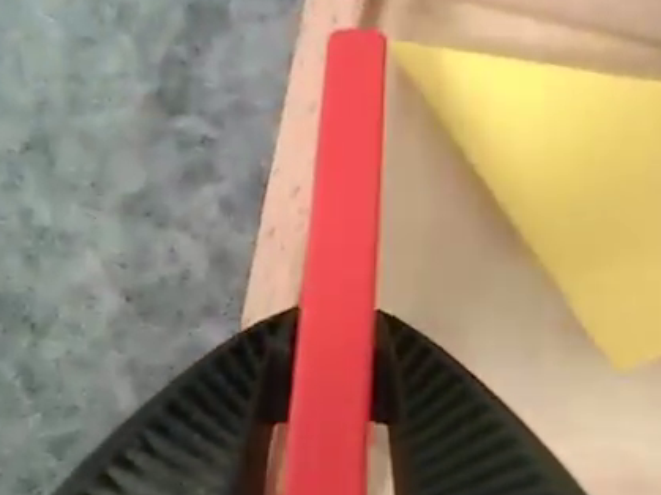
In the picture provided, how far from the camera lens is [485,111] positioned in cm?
11.5

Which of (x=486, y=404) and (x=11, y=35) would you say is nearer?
(x=486, y=404)

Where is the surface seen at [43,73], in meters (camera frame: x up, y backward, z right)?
(0.033, -0.138, -0.055)

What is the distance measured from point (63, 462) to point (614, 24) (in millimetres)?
136

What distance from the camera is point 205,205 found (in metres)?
0.14

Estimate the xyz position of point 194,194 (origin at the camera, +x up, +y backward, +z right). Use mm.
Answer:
(10, -137, -26)

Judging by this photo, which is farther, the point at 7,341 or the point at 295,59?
the point at 7,341

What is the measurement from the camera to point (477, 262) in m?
0.13

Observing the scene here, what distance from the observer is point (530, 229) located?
0.384ft

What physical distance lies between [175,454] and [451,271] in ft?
0.20

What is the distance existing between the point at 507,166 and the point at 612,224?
0.76 inches

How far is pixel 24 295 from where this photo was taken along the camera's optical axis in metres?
0.15

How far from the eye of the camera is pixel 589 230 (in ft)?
0.38

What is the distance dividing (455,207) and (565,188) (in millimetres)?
21

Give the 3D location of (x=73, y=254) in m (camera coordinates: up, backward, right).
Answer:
(-0.001, -0.144, -0.051)

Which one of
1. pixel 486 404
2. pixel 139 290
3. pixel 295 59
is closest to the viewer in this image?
pixel 486 404

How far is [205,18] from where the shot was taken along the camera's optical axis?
0.13m

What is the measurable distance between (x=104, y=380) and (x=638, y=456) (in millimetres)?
104

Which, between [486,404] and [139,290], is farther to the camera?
[139,290]

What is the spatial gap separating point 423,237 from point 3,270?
8.4 cm

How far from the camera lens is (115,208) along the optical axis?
0.14 metres

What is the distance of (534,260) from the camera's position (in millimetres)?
128

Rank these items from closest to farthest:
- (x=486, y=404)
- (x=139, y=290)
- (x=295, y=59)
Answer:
(x=486, y=404), (x=295, y=59), (x=139, y=290)
